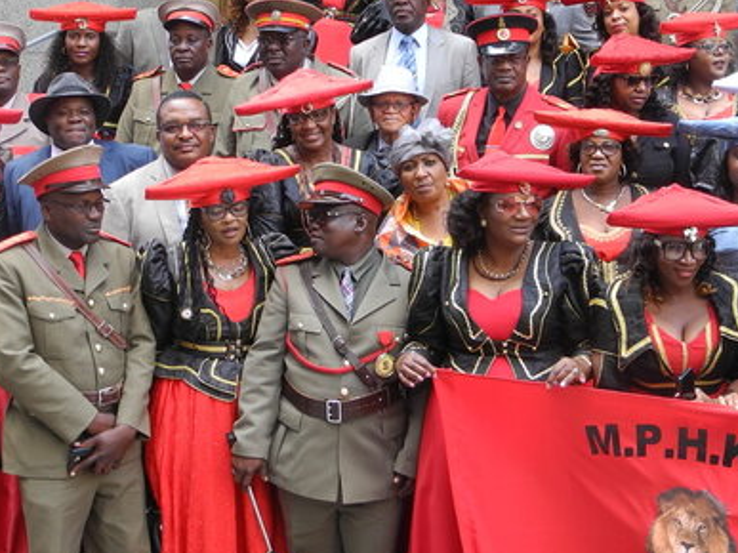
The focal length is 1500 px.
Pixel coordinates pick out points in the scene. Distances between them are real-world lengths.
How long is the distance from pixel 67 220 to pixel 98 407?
2.60 feet

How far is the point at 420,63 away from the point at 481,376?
3.74 m

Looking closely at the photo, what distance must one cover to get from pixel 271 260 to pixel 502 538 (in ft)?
5.26

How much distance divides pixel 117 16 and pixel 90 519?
4106mm

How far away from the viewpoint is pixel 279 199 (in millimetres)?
7347

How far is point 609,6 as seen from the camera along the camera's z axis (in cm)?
907

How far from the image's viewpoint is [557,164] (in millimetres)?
7681

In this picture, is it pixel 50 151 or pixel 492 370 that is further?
pixel 50 151

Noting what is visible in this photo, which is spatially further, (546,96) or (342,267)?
(546,96)

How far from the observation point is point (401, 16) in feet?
30.8

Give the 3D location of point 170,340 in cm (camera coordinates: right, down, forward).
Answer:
(-86, 28, 658)

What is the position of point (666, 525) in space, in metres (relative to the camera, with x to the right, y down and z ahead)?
(1.14, 0.96, 5.71)

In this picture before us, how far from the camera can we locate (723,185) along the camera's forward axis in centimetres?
708

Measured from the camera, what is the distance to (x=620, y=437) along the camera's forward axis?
582 cm

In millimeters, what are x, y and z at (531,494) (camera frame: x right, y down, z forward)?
(654, 881, 6034)

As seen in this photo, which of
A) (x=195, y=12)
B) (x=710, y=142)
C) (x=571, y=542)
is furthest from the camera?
(x=195, y=12)

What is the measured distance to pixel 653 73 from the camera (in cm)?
831

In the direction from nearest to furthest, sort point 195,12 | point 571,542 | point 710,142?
point 571,542 → point 710,142 → point 195,12

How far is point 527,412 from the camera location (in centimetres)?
601

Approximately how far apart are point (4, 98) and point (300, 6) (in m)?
1.79

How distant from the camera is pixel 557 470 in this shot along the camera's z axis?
5.99m

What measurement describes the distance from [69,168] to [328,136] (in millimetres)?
1629

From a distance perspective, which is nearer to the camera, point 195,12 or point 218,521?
point 218,521
